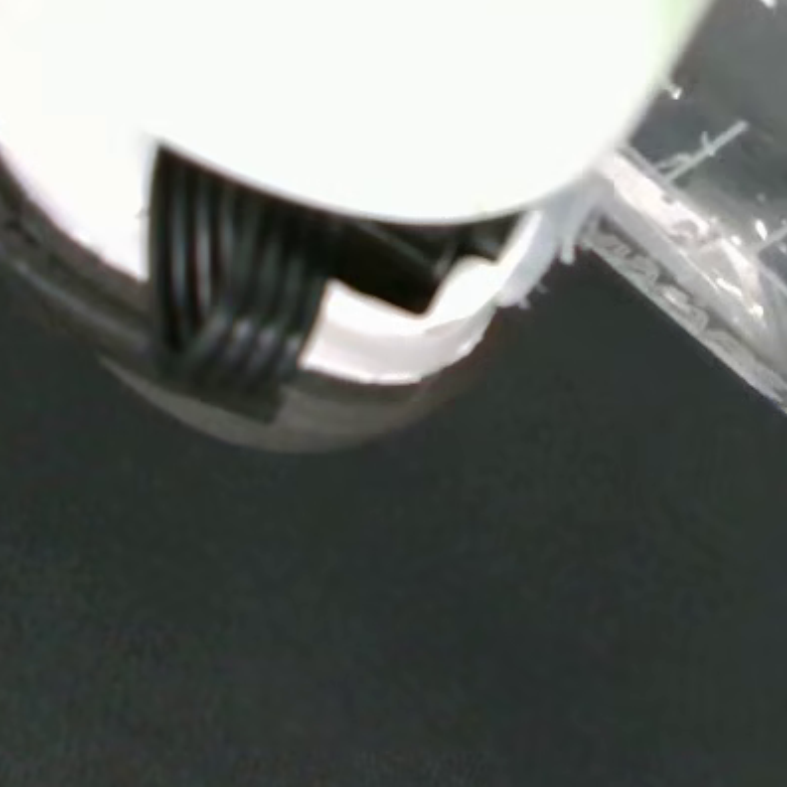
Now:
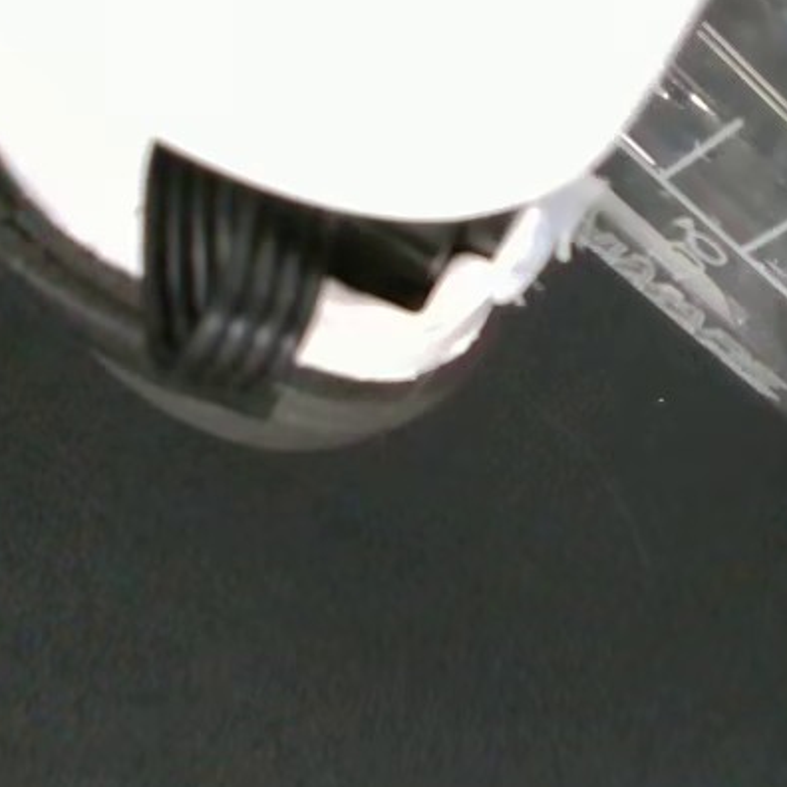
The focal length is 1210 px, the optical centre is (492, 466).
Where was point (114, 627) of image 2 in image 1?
[256, 729]
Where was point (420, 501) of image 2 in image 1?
[571, 606]
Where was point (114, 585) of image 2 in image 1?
[257, 685]
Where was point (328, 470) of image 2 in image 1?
[474, 571]
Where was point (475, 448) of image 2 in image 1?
[630, 550]
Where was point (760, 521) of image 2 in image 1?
out of view
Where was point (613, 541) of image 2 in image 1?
out of view
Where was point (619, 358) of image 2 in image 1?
[784, 457]
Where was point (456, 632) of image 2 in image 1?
[615, 752]
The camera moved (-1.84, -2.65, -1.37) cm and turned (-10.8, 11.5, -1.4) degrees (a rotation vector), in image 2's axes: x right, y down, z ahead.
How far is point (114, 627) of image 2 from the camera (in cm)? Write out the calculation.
Same point in image 1: (256, 729)
Lens distortion: small
Corrected for the turn = (256, 729) rotated by (10.8, -11.5, 1.4) degrees = (-6, 496)
Disparity in y = 496 - 627 = -131 px
Pixels from centre = 496 - 466 = 30 px
Depth = (focal length · move down - pixels from centre · move ahead) / disparity = (1210 · (-2.65) - 30 · (-1.37)) / (-131) = (-3206.5 - (-41.1)) / (-131) = -3165.4 / (-131) = 24.2 cm
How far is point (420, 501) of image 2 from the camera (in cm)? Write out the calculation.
Same point in image 1: (571, 606)
Lens distortion: small
Corrected for the turn = (571, 606) rotated by (10.8, -11.5, 1.4) degrees = (326, 375)
Disparity in y = 375 - 501 = -126 px
Pixels from centre = 375 - 466 = -91 px
Depth = (focal length · move down - pixels from centre · move ahead) / disparity = (1210 · (-2.65) - (-91) · (-1.37)) / (-126) = (-3206.5 - 124.67) / (-126) = -3331.17 / (-126) = 26.4 cm
